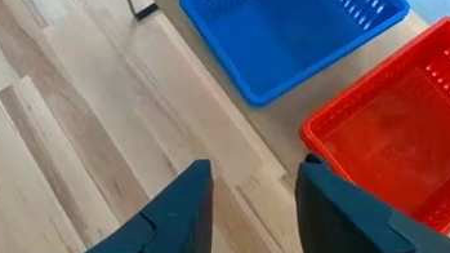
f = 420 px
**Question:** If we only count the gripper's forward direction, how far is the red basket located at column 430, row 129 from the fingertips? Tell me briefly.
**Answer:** 0.227 metres or so.

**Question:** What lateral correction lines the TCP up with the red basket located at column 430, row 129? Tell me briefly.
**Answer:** From here, 0.169 metres right.

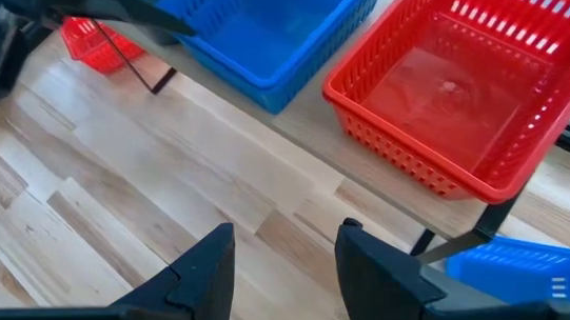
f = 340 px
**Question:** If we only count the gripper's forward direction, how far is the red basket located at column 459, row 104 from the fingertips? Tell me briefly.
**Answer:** 0.144 metres or so.

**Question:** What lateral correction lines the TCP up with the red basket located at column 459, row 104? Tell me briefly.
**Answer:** From here, 0.132 metres right.

